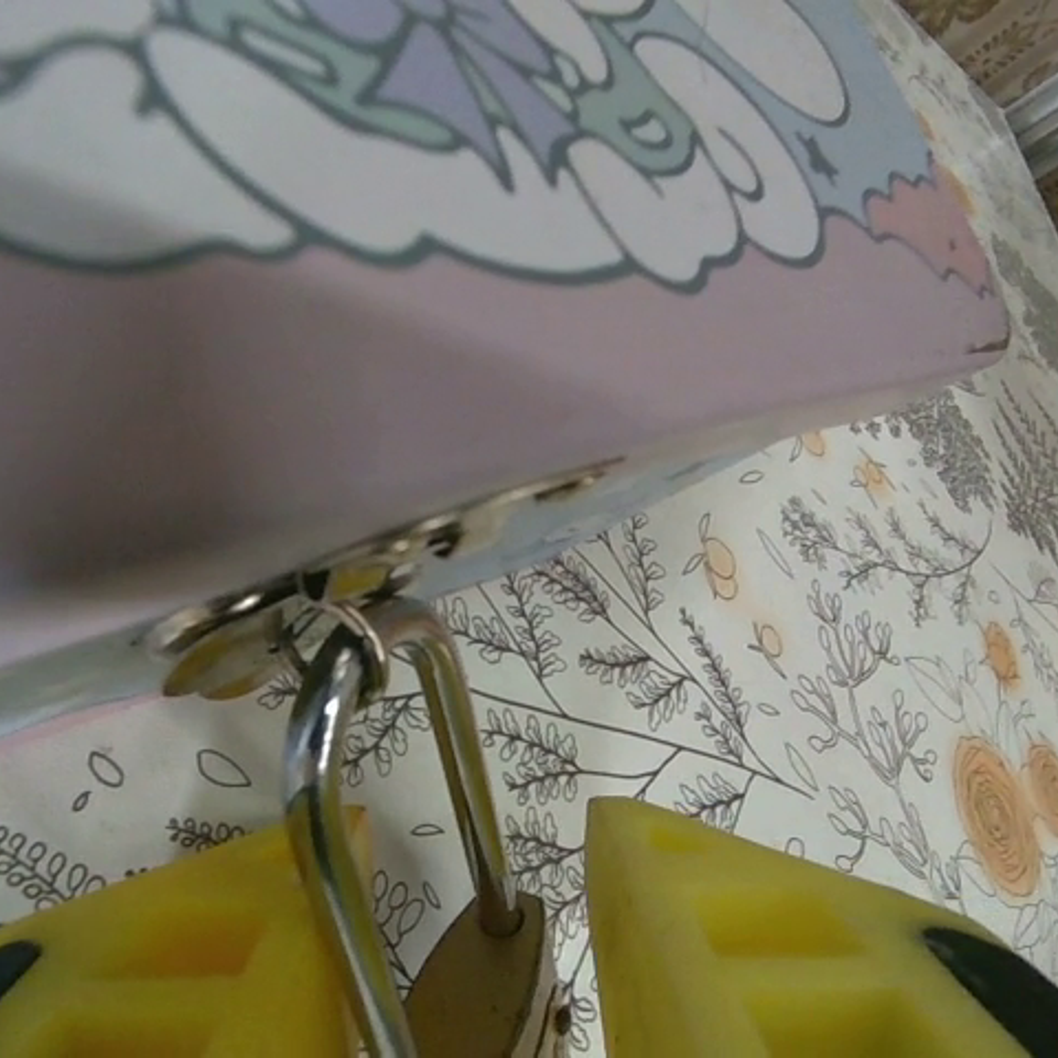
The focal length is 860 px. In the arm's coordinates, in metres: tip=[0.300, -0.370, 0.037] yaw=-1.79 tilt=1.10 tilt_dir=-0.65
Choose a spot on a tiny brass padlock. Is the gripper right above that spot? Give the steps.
Tiny brass padlock: at (490, 981)
Where the gripper would land: (480, 844)
Error right in the image ≈ 0.005 m
Error up in the image ≈ -0.013 m
Image right, in the arm's axes = (cos(yaw), sin(yaw)) = (cos(-1.79), sin(-1.79)) = (-0.217, -0.976)
Image up, in the arm's axes = (-sin(yaw), cos(yaw)) = (0.976, -0.217)
Move = error right × image right + error up × image up = 0.005 × (-0.217, -0.976) + (-0.013) × (0.976, -0.217) = (-0.014, -0.002) m
Goal = tip + move = (0.300, -0.370) + (-0.014, -0.002) = (0.286, -0.372) m
Length of the move = √((-0.014)² + (-0.002)²) = 0.014 m
Lined up (within 0.02 m)? 0.014 < 0.02, so yes
